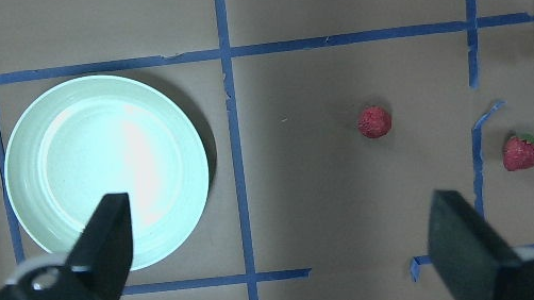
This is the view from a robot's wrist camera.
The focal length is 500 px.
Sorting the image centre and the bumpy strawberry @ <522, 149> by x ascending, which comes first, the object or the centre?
the centre
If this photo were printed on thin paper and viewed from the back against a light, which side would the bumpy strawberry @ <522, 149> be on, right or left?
left
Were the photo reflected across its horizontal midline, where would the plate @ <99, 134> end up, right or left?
left
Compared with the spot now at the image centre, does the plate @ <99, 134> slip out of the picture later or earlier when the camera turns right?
earlier
